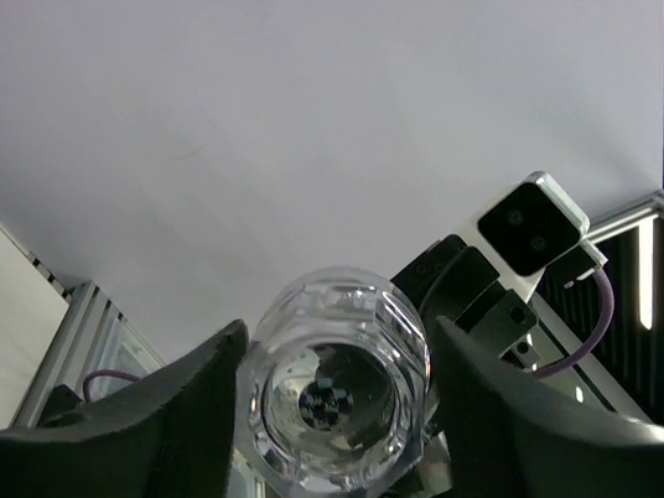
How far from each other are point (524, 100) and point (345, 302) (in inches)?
26.46

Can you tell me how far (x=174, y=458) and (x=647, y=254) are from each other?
3688 millimetres

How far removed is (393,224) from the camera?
779 millimetres

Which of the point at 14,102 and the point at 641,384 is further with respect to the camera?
the point at 641,384

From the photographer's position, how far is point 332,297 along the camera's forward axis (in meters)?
0.145

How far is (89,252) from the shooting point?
28.20 inches

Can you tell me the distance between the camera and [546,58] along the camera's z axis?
682 millimetres

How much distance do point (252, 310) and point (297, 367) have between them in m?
0.713

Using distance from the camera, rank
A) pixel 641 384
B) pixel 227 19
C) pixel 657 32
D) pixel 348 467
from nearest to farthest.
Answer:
pixel 348 467 → pixel 227 19 → pixel 657 32 → pixel 641 384

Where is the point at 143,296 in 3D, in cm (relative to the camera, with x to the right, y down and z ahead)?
(-29.9, 7.6, 77.1)

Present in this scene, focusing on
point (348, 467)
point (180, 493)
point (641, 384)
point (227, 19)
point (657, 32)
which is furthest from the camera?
point (641, 384)

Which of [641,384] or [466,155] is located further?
[641,384]

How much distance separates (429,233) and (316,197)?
7.92 inches

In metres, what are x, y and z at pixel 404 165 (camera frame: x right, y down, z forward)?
(0.108, -0.124, 0.728)

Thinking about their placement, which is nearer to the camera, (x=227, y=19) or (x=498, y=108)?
(x=227, y=19)

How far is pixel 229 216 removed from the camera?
72.3 cm

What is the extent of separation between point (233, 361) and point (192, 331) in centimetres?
73.9

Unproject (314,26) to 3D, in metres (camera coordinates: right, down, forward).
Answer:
(-0.022, -0.276, 0.612)

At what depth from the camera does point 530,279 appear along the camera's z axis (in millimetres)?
255

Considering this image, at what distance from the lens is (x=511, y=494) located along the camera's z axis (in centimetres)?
7.0

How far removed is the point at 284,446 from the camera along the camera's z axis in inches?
4.72

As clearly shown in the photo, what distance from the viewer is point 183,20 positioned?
23.09 inches
